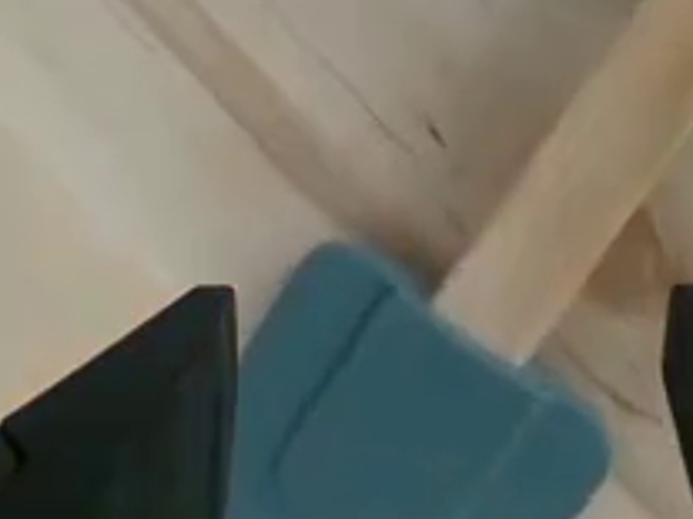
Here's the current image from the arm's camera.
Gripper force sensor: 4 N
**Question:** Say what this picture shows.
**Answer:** A blue spatula with a light wooden handle rests on a pale wooden surface, with dark gripper fingers at the edges.

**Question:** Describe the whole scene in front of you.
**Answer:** My wrist camera is looking closely at a blue spatula head attached to a pale wooden handle. It lies on a light wood surface with visible grain, and the dark fingers of a gripper come in from the left and right edges. The picture is somewhat blurry.

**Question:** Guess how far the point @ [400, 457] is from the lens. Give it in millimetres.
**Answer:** 190 mm

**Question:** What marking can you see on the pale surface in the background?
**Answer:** Wood grain streaks

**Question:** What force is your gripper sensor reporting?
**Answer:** 4 N

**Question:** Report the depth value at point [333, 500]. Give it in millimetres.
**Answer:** 199 mm

